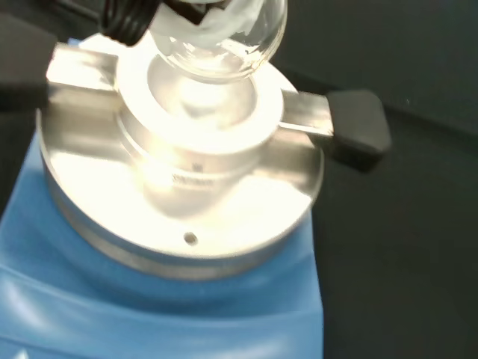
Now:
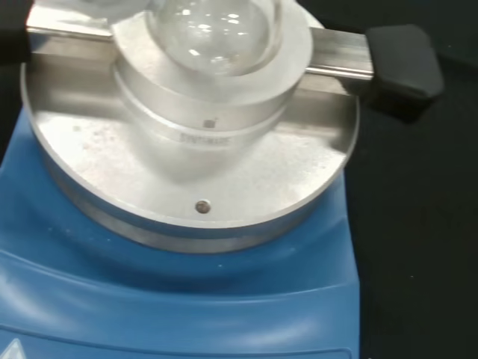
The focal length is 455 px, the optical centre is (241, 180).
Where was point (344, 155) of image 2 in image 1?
[311, 198]
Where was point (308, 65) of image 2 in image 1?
[280, 121]
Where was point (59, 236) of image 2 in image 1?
[61, 261]
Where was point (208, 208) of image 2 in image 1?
[195, 240]
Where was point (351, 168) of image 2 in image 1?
[318, 210]
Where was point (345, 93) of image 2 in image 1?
[311, 144]
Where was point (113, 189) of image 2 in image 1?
[114, 220]
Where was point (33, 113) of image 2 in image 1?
[48, 153]
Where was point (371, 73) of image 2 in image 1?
[331, 130]
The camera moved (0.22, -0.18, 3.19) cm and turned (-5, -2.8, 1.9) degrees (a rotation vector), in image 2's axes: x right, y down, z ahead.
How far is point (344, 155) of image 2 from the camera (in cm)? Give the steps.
Match in image 1: (311, 198)
Lens distortion: small
Corrected for the turn = (311, 198) rotated by (5, 2.8, -1.9) degrees = (334, 156)
Disparity in x = 334 - 344 = -10 px
Pixels from centre = 334 - 241 = 93 px
Depth = (focal length · move right - pixels from centre · move ahead) / disparity = (455 · 0.22 - 93 · 3.19) / (-10) = (100.1 - 296.67) / (-10) = -196.57 / (-10) = 19.7 cm
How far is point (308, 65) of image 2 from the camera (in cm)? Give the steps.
Match in image 1: (280, 121)
Lens distortion: small
Corrected for the turn = (280, 121) rotated by (5, 2.8, -1.9) degrees = (301, 78)
Disparity in y = 78 - 65 = 13 px
Pixels from centre = 78 - 180 = -102 px
Depth = (focal length · move down - pixels from centre · move ahead) / disparity = (455 · (-0.18) - (-102) · 3.19) / 13 = (-81.9 - (-325.38)) / 13 = 243.48 / 13 = 18.7 cm
